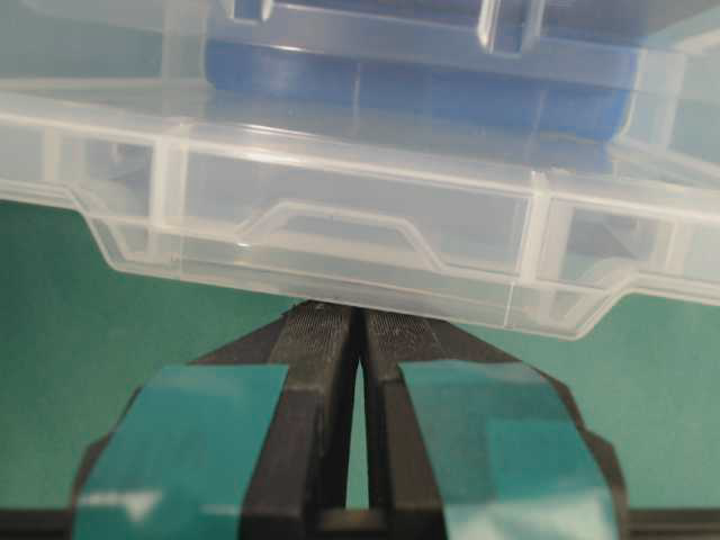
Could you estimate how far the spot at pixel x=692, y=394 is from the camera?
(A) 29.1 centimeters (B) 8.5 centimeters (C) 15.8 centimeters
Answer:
(A)
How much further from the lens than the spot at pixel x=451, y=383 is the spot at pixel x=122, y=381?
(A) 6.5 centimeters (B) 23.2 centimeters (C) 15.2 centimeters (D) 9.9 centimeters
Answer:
(B)
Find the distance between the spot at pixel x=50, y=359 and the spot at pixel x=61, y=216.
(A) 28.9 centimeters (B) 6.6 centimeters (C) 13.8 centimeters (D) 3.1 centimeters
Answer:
(B)
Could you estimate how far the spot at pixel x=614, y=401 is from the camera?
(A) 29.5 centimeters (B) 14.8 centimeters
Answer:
(A)
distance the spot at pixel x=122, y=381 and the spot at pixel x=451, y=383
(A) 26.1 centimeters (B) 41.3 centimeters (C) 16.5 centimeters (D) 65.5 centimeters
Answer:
(A)
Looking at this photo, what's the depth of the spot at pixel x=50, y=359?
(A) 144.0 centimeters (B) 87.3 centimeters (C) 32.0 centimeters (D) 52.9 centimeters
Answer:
(C)
